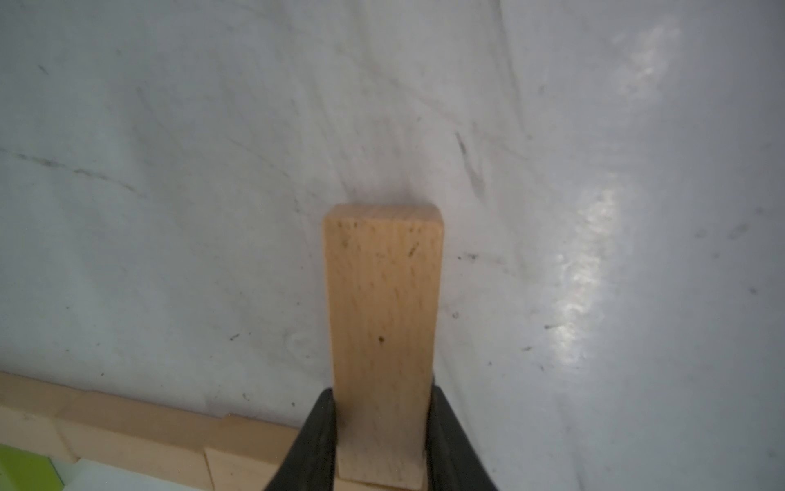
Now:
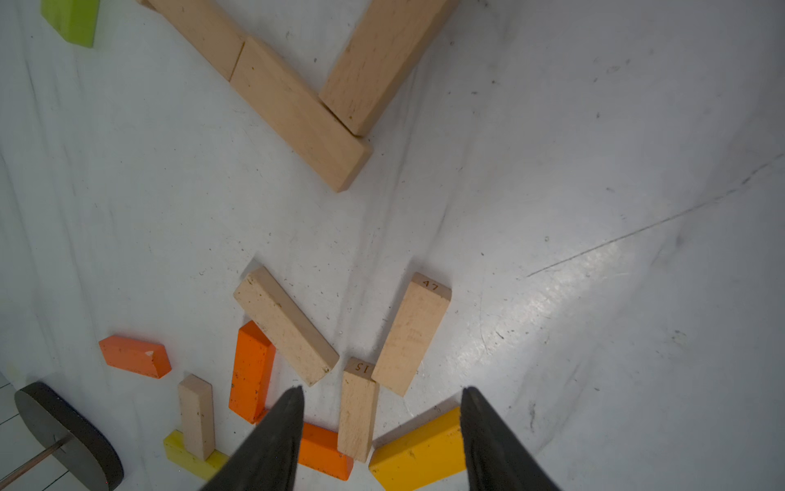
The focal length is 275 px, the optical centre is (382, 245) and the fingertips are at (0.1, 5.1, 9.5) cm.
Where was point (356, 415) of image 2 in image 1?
out of view
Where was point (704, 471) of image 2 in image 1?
out of view
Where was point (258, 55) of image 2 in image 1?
[229, 461]
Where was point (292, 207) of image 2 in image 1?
out of view
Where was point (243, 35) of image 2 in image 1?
[199, 448]
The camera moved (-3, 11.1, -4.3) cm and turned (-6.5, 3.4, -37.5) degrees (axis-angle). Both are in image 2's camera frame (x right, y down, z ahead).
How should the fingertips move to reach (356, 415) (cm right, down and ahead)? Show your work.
In image 1: out of view, so can't triangulate
Estimated depth ≈ 19.8 cm
Right of the camera ≈ -1.8 cm
Down from the camera ≈ 11.4 cm
From the fingertips = (right, down, depth) - fingertips = (-1.8, 11.4, 19.8) - (0.1, 5.1, 9.5) = (-1.9, 6.3, 10.3) cm
Would the fingertips close on that exact spot? no
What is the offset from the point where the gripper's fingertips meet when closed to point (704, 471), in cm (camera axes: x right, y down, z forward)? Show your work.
In image 1: out of view, so can't triangulate
Estimated depth ≈ 14.2 cm
Right of the camera ≈ 16.7 cm
Down from the camera ≈ 10.9 cm
From the fingertips = (right, down, depth) - fingertips = (16.7, 10.9, 14.2) - (0.1, 5.1, 9.5) = (16.6, 5.8, 4.7) cm
Would the fingertips close on that exact spot? no
